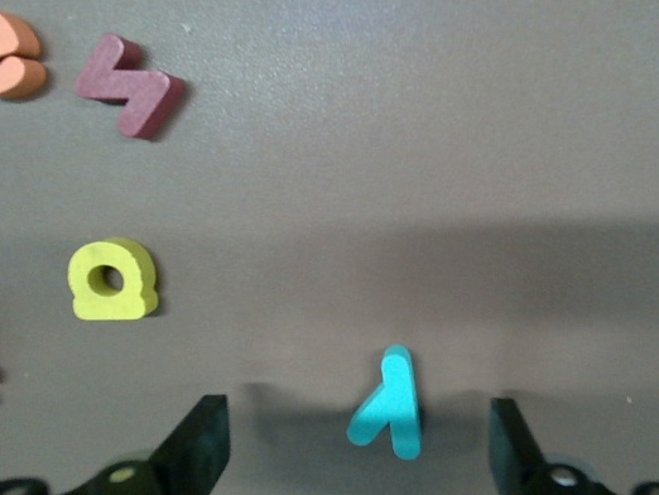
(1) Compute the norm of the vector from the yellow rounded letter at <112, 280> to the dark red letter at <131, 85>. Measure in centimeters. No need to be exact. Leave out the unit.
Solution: 6
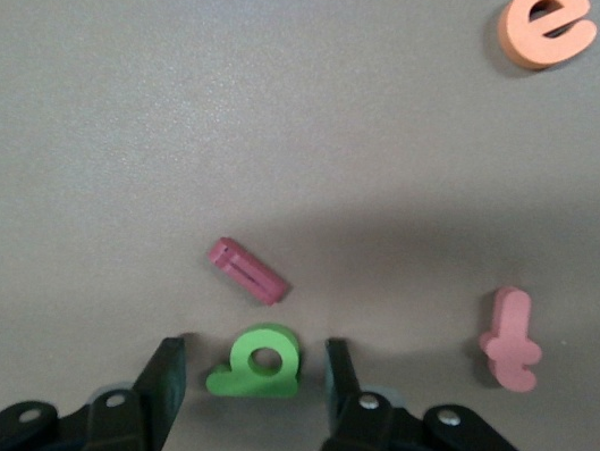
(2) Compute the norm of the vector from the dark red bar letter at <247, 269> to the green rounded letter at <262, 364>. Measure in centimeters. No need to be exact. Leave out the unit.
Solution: 4
